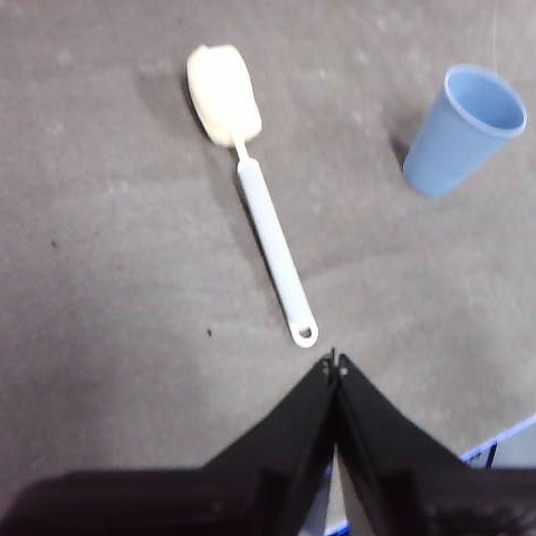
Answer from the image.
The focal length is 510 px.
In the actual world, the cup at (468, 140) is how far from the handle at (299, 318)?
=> ~20.7cm
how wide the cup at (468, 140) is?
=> ~6.7cm
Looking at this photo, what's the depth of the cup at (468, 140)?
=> ~42.8cm
